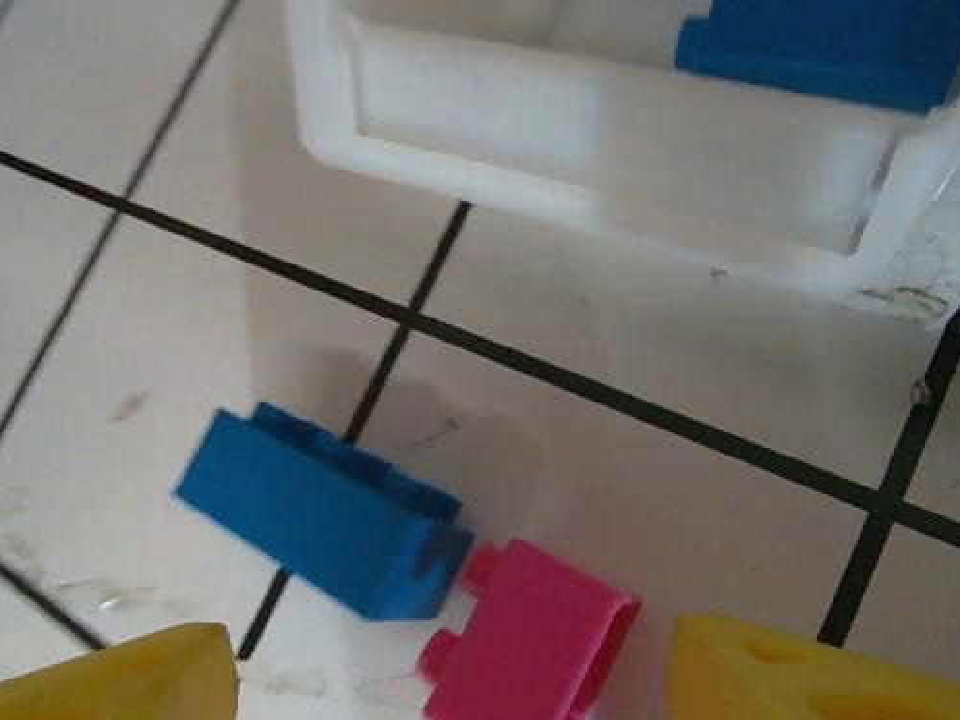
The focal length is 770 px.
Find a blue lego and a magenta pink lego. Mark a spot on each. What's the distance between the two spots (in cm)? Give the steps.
Blue lego: at (342, 520), depth ≈ 13.1 cm
Magenta pink lego: at (518, 680), depth ≈ 11.4 cm
Difference across the image ≈ 3.5 cm
Depth difference = 13.1 − 11.4 = 1.7 cm
Total distance = √(difference across the image² + depth difference²) = √(3.5² + 1.7²) = 3.9 cm
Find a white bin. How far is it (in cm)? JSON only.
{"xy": [483, 51], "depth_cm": 12.9}
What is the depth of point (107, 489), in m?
0.190
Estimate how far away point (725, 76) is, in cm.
12.6
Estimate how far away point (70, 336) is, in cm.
20.9
